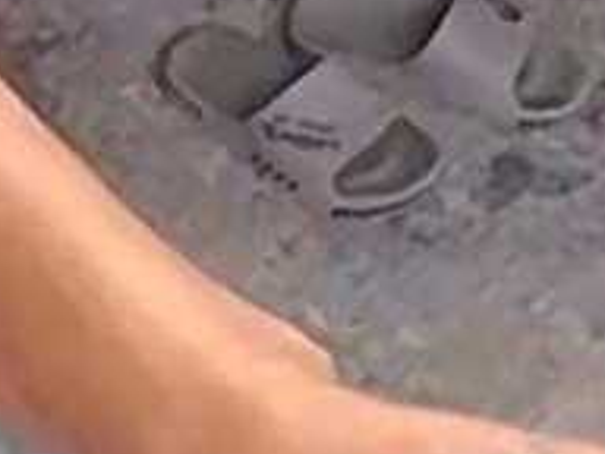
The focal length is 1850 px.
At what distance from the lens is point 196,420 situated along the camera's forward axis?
0.320 metres

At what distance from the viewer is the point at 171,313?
1.105 ft

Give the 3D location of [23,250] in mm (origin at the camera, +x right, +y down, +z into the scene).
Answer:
(-51, 4, 346)

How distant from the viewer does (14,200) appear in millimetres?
354

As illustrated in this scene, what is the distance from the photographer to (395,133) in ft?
4.865

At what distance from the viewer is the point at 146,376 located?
0.328 metres

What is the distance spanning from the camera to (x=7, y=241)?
348 mm

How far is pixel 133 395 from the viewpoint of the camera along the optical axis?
328 mm

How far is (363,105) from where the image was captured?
150.2cm

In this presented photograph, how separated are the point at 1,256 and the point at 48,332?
1.9 cm

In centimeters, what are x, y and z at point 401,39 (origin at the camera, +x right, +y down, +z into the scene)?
(8.2, -15.5, 152.6)

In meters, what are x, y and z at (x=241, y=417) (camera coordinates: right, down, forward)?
(-0.010, 0.033, 0.317)

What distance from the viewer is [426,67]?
58.67 inches
